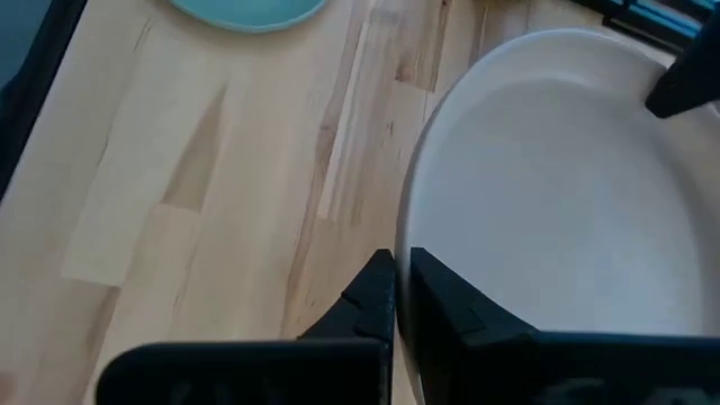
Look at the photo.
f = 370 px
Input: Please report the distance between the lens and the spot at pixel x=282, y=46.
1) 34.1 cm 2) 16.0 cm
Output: 1
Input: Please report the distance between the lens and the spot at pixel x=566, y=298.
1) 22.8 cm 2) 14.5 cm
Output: 2
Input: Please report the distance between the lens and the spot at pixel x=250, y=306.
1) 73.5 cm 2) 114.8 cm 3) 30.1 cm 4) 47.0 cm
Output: 3
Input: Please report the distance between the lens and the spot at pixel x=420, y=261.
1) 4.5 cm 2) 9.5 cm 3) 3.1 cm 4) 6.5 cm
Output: 2
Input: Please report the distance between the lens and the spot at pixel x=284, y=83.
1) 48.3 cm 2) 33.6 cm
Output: 2
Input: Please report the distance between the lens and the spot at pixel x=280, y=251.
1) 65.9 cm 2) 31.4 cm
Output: 2
